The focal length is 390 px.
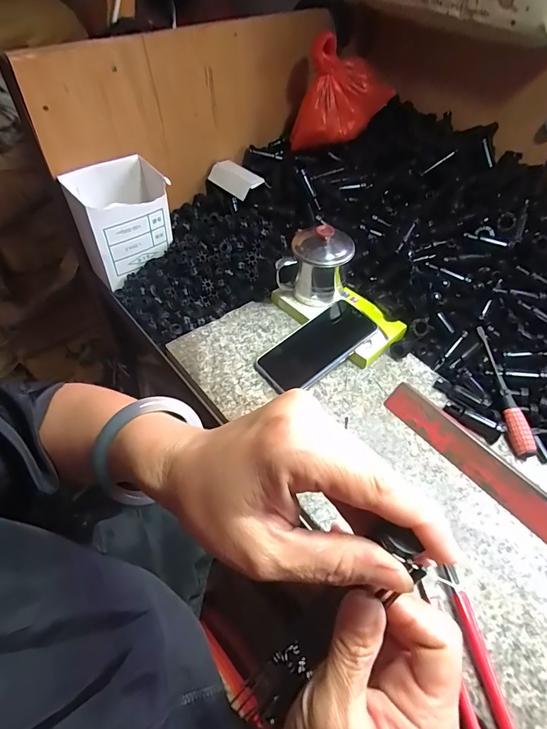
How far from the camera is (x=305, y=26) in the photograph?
620mm

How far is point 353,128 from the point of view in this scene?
65.0 centimetres

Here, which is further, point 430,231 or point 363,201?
point 363,201

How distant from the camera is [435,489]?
411 millimetres

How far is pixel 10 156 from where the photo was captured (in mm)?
831

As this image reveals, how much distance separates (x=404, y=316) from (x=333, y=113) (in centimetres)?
35.5

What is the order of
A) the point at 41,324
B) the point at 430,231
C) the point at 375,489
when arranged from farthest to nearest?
the point at 41,324
the point at 430,231
the point at 375,489

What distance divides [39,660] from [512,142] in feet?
2.743

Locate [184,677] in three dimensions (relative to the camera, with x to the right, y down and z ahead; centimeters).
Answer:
(-8.0, 28.1, 34.7)

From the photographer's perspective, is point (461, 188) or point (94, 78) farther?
point (461, 188)

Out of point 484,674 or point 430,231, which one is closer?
point 484,674

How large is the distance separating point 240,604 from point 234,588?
0.119 ft

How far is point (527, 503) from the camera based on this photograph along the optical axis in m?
0.393

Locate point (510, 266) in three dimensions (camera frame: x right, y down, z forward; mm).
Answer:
(326, -135, 534)

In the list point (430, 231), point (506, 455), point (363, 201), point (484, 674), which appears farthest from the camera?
point (363, 201)

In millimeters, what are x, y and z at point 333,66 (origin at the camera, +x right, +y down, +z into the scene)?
(91, -456, 592)

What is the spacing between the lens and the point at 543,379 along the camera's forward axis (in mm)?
464

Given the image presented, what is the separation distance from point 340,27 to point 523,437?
712mm

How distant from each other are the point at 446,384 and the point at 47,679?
0.468 m

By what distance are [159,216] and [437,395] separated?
45.8 cm

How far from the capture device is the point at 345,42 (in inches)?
26.58

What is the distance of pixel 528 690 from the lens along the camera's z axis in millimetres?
309

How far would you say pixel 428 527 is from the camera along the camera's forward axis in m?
0.141
